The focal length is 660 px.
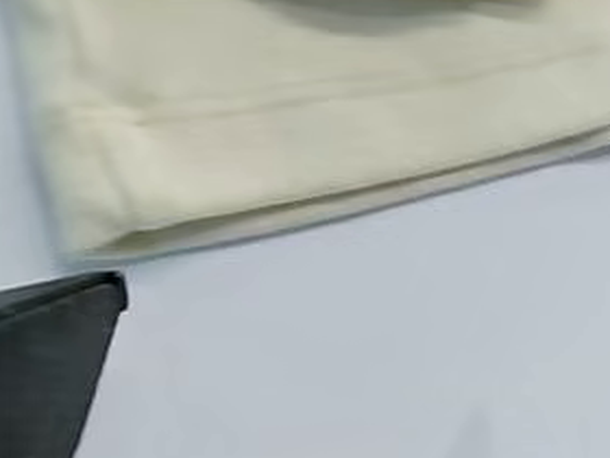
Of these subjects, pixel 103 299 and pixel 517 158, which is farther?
pixel 517 158

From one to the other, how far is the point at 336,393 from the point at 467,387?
0.028m

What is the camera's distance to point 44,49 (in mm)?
132

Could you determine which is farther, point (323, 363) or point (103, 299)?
point (323, 363)

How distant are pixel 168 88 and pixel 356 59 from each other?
0.039 metres

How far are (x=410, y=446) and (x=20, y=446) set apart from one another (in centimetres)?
7.5

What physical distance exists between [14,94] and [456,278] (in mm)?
93

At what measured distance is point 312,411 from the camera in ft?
0.414

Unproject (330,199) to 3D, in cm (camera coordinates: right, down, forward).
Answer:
(0.5, -0.6, 13.4)

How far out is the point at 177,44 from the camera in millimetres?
136

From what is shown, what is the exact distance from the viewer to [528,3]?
0.155m

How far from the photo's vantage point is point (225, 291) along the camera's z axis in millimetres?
128

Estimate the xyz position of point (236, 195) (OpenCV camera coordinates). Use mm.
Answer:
(-13, -6, 129)

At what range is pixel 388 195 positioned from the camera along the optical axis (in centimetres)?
13.7

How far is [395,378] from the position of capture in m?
0.131

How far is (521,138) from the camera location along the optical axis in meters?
0.147

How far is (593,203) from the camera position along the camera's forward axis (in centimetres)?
15.1

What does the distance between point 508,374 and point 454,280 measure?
0.023 meters

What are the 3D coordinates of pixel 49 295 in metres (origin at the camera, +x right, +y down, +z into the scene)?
(-0.031, 0.008, 0.086)

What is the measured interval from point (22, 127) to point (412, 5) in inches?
3.29
